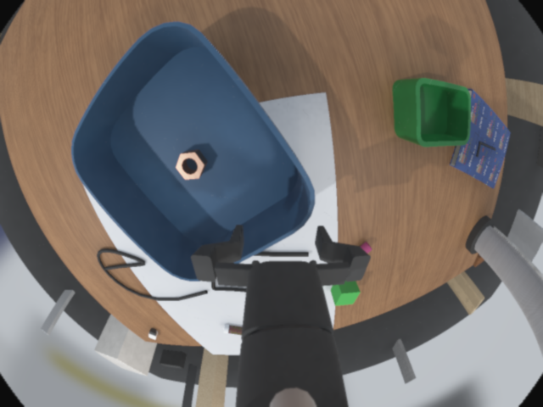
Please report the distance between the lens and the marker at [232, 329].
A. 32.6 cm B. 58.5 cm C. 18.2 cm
A. 32.6 cm
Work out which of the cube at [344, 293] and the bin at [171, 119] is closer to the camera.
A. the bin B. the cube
A. the bin
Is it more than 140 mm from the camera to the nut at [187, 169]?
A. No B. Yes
B. Yes
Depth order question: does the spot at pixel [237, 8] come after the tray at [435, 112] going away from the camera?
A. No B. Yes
A. No
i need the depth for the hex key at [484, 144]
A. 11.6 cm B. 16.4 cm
B. 16.4 cm
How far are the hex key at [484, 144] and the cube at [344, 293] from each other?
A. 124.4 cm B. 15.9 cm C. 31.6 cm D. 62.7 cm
C. 31.6 cm
